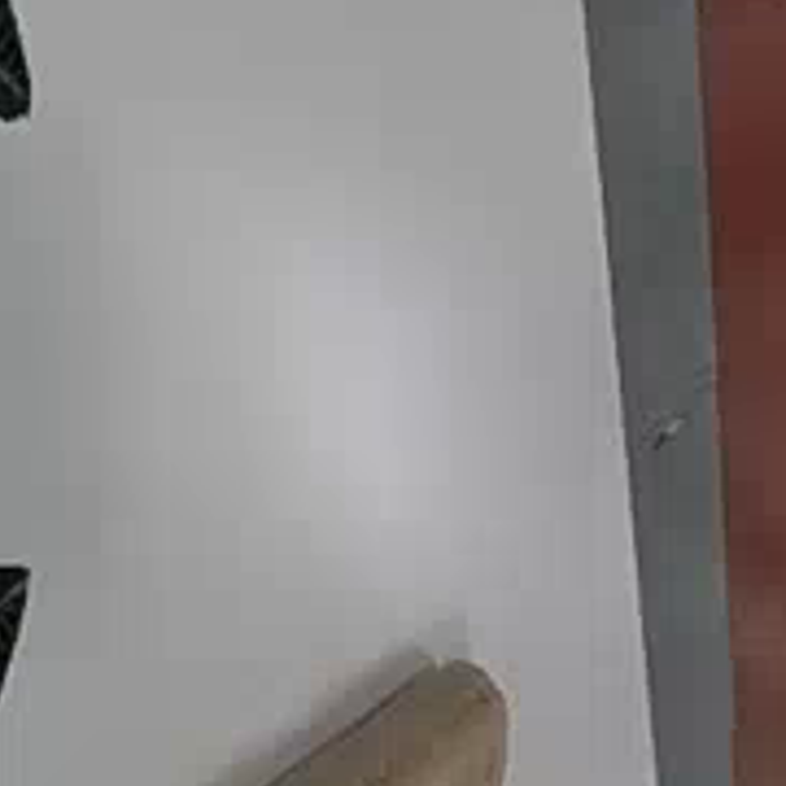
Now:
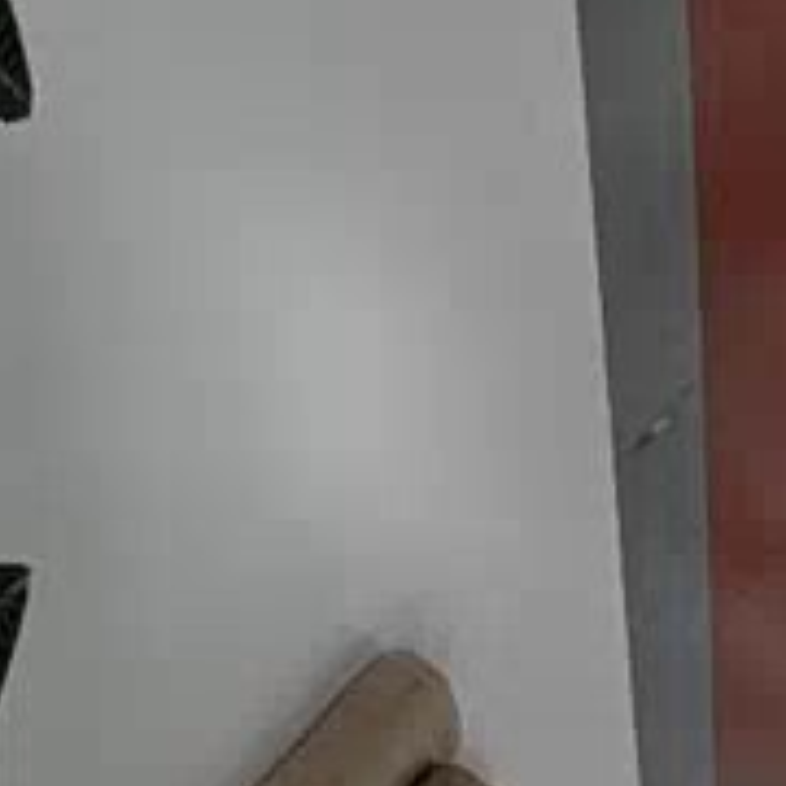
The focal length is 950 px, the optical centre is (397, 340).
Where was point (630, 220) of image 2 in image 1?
[641, 218]
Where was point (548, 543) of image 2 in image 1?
[553, 524]
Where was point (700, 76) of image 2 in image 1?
[710, 73]
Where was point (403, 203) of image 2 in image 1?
[398, 168]
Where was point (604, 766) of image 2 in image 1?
[616, 757]
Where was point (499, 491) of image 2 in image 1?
[502, 469]
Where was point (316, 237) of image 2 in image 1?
[308, 201]
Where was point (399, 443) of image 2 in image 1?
[397, 416]
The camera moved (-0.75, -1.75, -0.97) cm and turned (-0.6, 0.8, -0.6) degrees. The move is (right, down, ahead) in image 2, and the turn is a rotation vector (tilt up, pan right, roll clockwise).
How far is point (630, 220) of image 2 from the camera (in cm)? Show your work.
Same point in image 1: (641, 218)
Lens distortion: small
With the camera's turn undone = (641, 218) rotated by (0.6, -0.8, 0.6) degrees = (629, 211)
Disparity in y = 211 − 220 = -9 px, too small to triangulate
Estimated depth ≈ 206.3 cm
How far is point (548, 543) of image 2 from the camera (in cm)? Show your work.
Same point in image 1: (553, 524)
Lens distortion: small
With the camera's turn undone = (553, 524) rotated by (0.6, -0.8, 0.6) degrees = (537, 515)
Disparity in y = 515 − 543 = -28 px
Pixels from centre = 515 − 340 = 175 px
Depth = (focal length × move down − pixels from centre × move ahead) / disparity = (950 × (-1.75) − 175 × (-0.97)) / (-28) = (-1662.5 − (-169.75)) / (-28) = -1492.75 / (-28) = 53.3 cm
